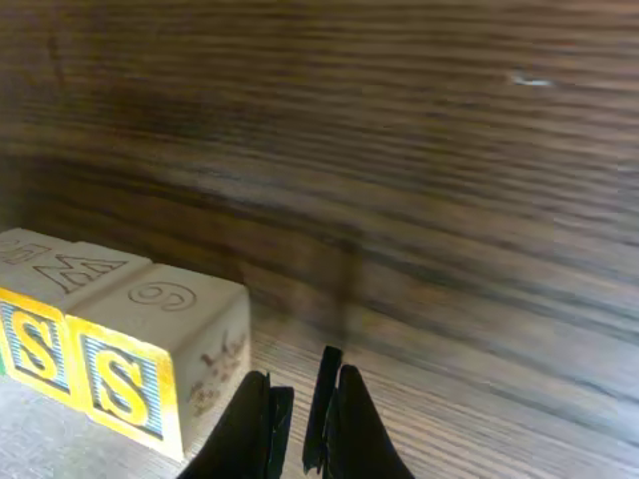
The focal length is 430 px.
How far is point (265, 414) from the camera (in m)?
0.071
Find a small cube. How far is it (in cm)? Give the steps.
Position in the image: (61, 280)
Endpoints: (15, 377), (85, 242)
Size in the image = √((85 − 15)² + (377 − 242)²) = 152 px
Real size ≈ 4.1 cm
Depth = focal length × real size / size in the image = 430 × 4.1 / 152 = 11.6 cm
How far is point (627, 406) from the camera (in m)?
0.078
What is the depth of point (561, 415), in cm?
8.4
